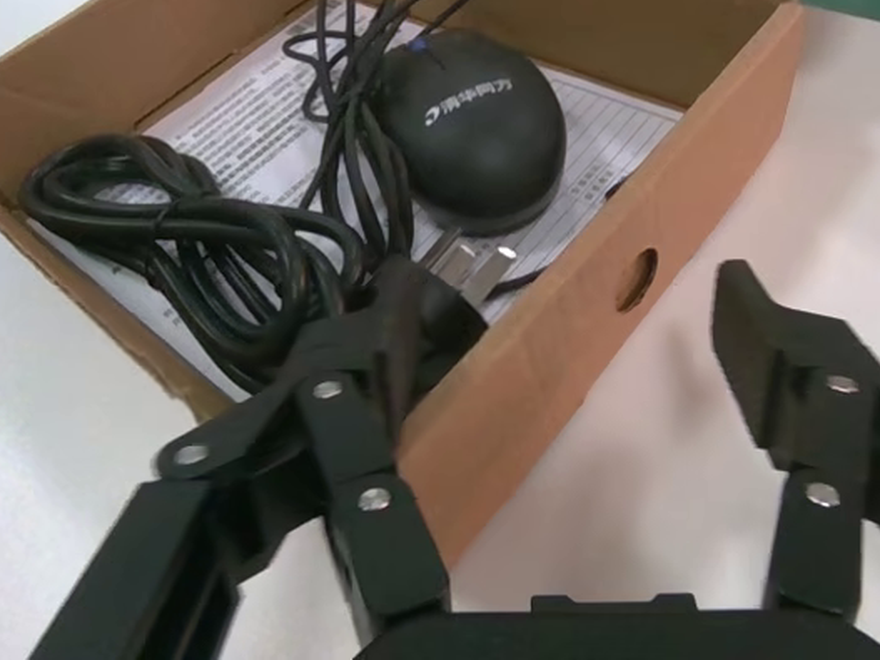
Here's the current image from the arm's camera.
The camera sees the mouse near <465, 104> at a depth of 24 centimeters.
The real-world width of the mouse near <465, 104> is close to 6 centimeters.
